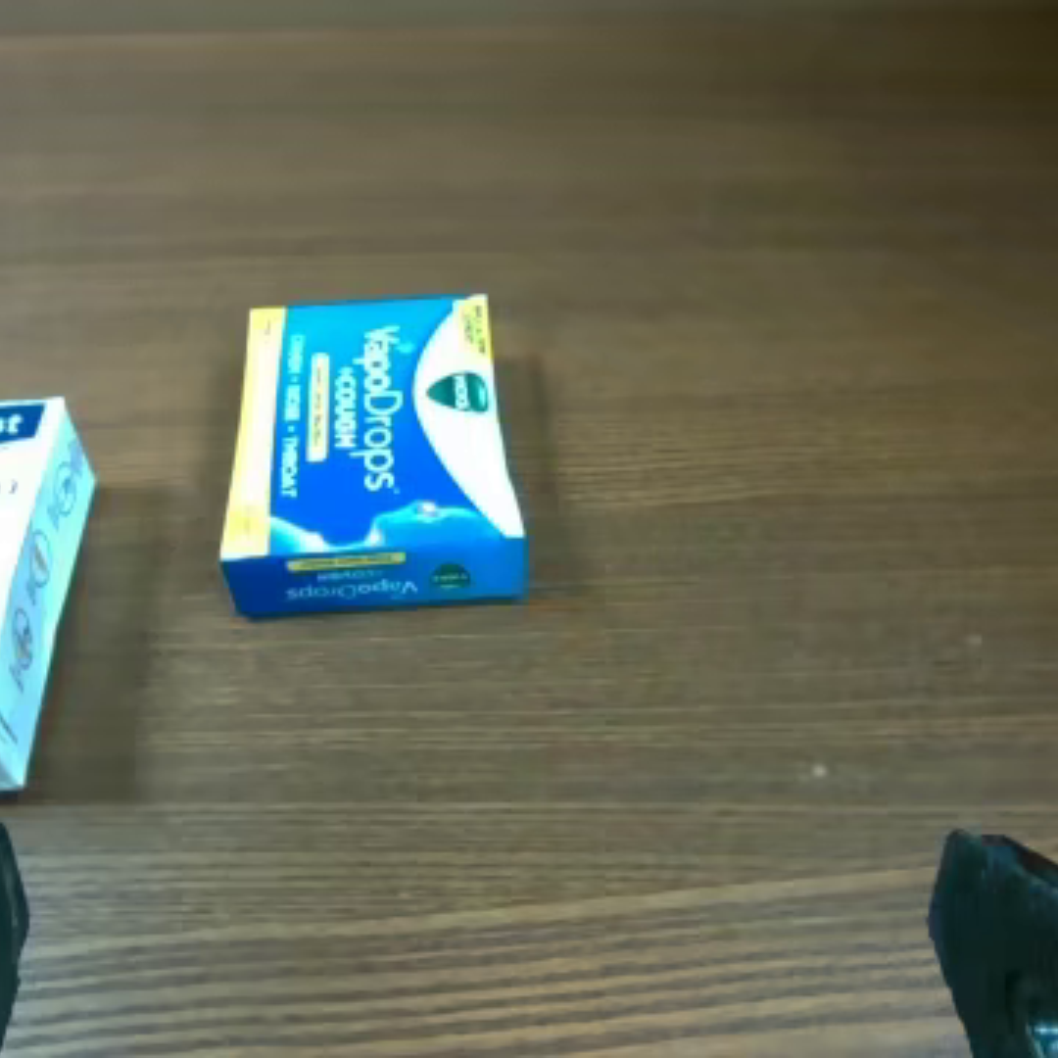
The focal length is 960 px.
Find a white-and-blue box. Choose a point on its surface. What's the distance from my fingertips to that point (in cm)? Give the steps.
Where the fingertips would meet: pixel (500, 875), depth: about 9.5 cm
White-and-blue box: pixel (371, 518), depth: about 25.5 cm
Ahead = object depth - fingertip depth = 25.5 - 9.5 = 16.0 cm
Right of the fingertips: about -3.5 cm
Down from the fingertips: about -3.7 cm
Straight-line distance = sqrt(ahead^2 + right^2 + down^2) = sqrt(16.0^2 + (-3.5)^2 + (-3.7)^2) = 16.8 cm
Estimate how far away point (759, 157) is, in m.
0.451
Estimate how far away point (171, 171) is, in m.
0.431
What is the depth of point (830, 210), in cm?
42.0
